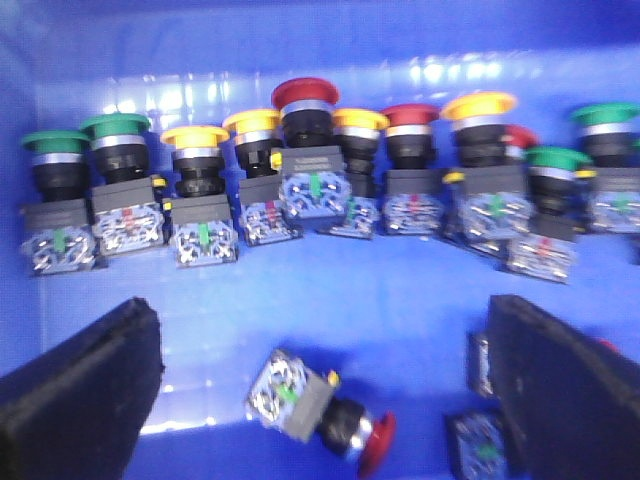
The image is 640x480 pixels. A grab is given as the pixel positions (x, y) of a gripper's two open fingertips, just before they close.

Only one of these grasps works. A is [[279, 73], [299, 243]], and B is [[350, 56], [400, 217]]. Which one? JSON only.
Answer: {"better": "A", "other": "misses"}

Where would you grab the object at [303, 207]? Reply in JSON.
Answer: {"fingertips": [[250, 161], [357, 152]]}

